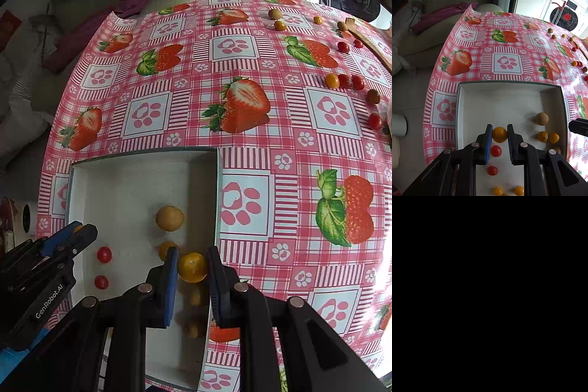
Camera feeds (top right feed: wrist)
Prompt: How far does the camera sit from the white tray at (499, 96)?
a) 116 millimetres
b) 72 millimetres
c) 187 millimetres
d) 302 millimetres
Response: c

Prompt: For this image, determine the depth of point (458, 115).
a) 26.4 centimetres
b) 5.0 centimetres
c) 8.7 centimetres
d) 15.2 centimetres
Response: d

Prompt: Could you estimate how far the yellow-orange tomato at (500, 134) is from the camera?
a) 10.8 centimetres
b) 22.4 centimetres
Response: a

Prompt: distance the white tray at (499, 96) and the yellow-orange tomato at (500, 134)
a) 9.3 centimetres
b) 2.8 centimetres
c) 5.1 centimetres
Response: a

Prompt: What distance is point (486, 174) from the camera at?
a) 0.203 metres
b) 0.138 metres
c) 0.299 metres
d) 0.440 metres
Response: b

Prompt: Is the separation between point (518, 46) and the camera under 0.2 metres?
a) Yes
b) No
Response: b

